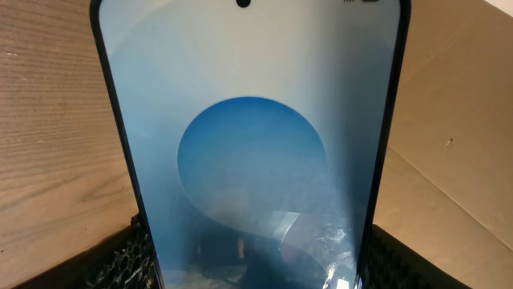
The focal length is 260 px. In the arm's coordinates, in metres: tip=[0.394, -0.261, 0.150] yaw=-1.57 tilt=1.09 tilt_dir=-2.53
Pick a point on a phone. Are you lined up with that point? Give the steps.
Phone: at (250, 168)
Where the gripper would land if lowered straight down: (18, 1)
Gap right in the picture: about 0.015 m
Gap up in the picture: about 0.022 m (as if seen from straight overhead; perspective puts the point's pixel below the landing spot)
Picture right, in the arm's axes = (cos(yaw), sin(yaw)) = (cos(-1.57), sin(-1.57)) = (0.001, -1.000)
Picture up, in the arm's axes = (-sin(yaw), cos(yaw)) = (1.000, 0.001)
Move = gap right * picture right + gap up * picture up = 0.015 * (0.001, -1.000) + 0.022 * (1.000, 0.001) = (0.022, -0.015) m
Target = tip + move = (0.394, -0.261) + (0.022, -0.015) = (0.416, -0.276) m
Distance to move = sqrt(0.022^2 + (-0.015)^2) = 0.027 m
Lined up (within 0.02 m)? 0.027 >= 0.02, so no
